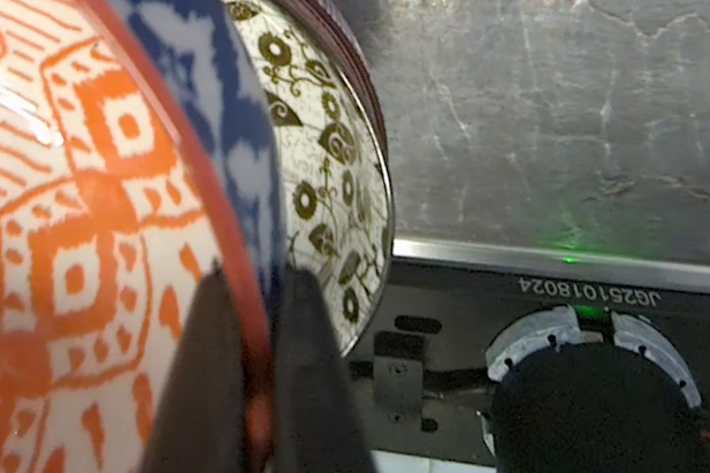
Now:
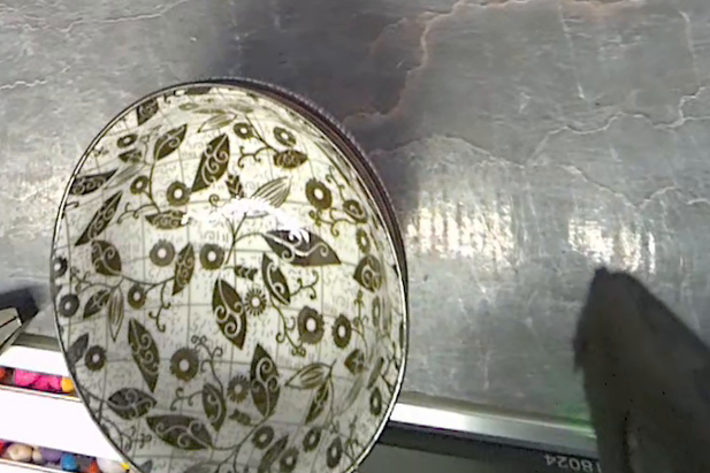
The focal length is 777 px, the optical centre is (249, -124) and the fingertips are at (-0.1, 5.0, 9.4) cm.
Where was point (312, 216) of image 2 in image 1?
[267, 73]
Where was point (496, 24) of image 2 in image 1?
out of view
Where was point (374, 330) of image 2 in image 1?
[345, 208]
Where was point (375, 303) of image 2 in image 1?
[346, 177]
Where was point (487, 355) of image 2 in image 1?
[463, 189]
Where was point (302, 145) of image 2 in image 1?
out of view
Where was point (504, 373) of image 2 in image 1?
[481, 206]
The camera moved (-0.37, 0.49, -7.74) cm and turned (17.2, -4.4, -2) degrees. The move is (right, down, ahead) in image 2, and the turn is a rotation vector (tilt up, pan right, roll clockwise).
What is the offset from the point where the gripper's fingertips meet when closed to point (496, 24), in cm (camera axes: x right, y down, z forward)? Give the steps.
Match in image 1: out of view, so can't triangulate
Depth by eye ≈ 29.2 cm
Right of the camera ≈ 9.3 cm
Down from the camera ≈ 5.2 cm
From the fingertips = (right, down, depth) − fingertips = (9.3, 5.2, 29.2) − (-0.1, 5.0, 9.4) = (9.4, 0.2, 19.8) cm
If I closed now, would that point be between the fingertips? no
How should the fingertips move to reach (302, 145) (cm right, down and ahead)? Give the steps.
Match in image 1: out of view, so can't triangulate
Depth by eye ≈ 27.3 cm
Right of the camera ≈ 1.8 cm
Down from the camera ≈ 8.9 cm
From the fingertips = (right, down, depth) − fingertips = (1.8, 8.9, 27.3) − (-0.1, 5.0, 9.4) = (1.9, 3.9, 17.9) cm
If I closed now, would that point be between the fingertips? no
